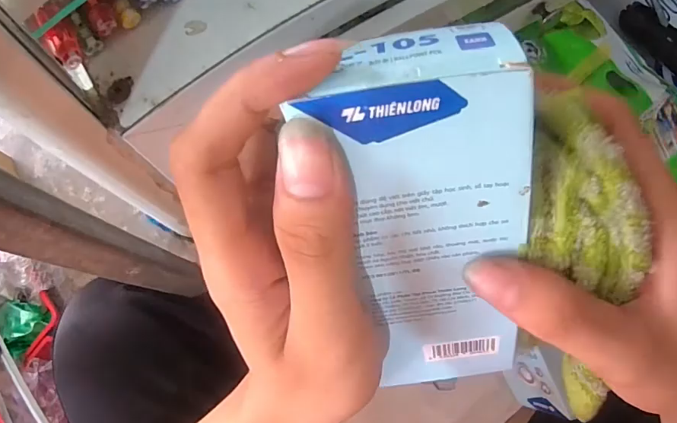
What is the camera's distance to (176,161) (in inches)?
4.70

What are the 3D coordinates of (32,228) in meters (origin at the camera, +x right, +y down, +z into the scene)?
(-0.105, 0.003, 0.135)

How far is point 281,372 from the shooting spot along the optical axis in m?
0.15

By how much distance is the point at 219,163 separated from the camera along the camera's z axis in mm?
119

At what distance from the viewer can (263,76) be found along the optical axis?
0.11 metres

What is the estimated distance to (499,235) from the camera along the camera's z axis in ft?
0.46

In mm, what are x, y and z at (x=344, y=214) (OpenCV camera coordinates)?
(2, 1, 125)

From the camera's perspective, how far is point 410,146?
12.2cm

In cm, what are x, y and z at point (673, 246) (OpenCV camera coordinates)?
(11.5, 0.9, 13.1)

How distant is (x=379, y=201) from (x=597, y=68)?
0.986ft

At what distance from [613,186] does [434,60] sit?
0.07 metres

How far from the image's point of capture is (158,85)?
0.566ft

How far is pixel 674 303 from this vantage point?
13.0 centimetres

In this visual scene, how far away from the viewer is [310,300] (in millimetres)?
134

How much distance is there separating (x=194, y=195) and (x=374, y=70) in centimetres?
5.8
